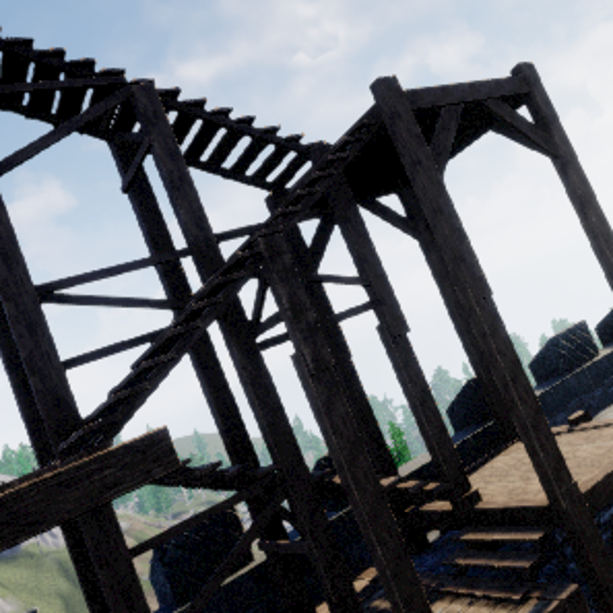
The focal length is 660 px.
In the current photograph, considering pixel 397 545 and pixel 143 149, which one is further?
pixel 143 149

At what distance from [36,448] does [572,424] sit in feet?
28.4

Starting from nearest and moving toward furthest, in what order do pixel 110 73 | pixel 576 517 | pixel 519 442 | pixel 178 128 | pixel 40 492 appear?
1. pixel 40 492
2. pixel 576 517
3. pixel 110 73
4. pixel 178 128
5. pixel 519 442

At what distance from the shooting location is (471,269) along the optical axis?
8.35m

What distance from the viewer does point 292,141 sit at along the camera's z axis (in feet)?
34.2

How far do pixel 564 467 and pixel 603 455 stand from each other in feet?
5.68

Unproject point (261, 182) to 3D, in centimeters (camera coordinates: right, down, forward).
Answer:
(-72, -221, 1167)

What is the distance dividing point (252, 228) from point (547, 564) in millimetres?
6309

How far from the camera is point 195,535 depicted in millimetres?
11076

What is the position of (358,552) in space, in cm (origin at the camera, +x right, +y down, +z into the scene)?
(99, 420, 1180)

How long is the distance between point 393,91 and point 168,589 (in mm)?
8161

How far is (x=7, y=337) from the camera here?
9512 mm

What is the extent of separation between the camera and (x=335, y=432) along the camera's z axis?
24.6 ft

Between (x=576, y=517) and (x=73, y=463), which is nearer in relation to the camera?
(x=73, y=463)

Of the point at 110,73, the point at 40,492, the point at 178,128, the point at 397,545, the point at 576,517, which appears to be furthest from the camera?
the point at 178,128

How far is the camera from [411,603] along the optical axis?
7329 millimetres

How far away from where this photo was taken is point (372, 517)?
7409 millimetres

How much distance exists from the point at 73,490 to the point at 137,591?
10.9ft

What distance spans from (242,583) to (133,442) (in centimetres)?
652

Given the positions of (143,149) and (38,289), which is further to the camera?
(143,149)

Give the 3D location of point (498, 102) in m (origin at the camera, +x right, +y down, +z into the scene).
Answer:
(2.98, -3.16, 9.63)

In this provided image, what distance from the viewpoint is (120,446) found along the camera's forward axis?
5.22m

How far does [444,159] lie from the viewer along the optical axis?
8.81 meters
